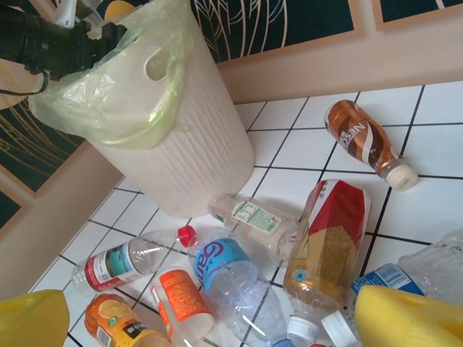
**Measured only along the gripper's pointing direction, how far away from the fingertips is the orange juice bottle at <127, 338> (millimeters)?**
198 mm

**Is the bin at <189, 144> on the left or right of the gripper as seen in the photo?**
Left

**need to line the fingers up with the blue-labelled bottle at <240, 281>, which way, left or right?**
Right

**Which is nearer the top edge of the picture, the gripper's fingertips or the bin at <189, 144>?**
The bin at <189, 144>

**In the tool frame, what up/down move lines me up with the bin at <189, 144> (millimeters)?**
80 mm down

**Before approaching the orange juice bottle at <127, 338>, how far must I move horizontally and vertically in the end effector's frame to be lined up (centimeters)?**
9.6 cm left / 26.8 cm down

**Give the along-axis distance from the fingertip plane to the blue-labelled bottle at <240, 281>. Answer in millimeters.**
216 mm

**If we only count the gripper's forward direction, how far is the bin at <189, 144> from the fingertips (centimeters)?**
37.8 cm

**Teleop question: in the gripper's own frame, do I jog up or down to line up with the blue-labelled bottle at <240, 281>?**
Down

